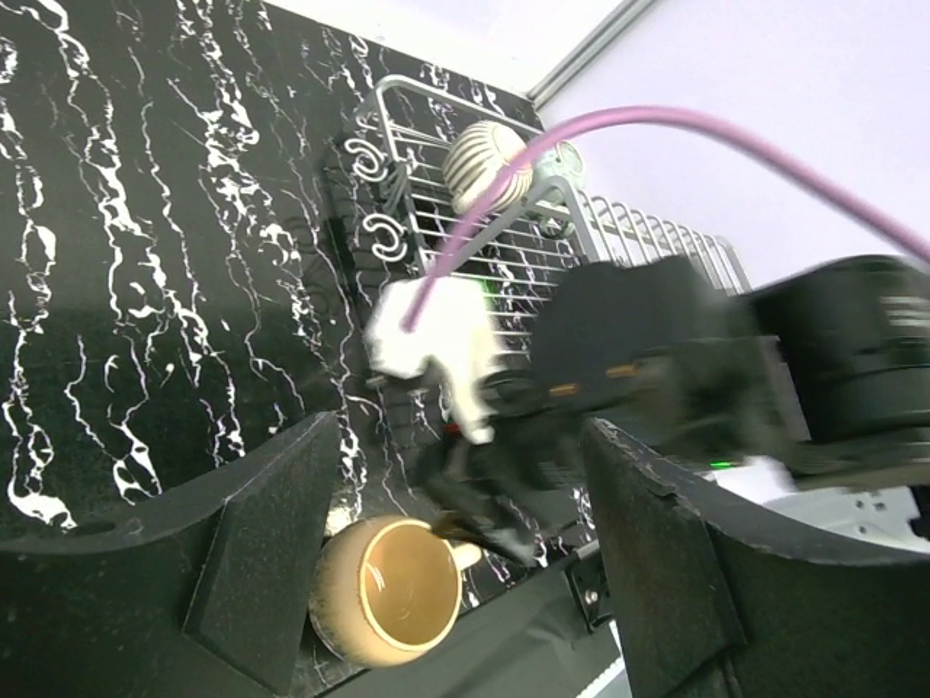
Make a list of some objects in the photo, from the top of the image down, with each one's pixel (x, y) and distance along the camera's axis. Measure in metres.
1. beige ceramic mug: [483, 149], 0.611 m
2. metal wire dish rack: [520, 253], 0.791 m
3. beige ceramic mug: [387, 591], 0.436 m

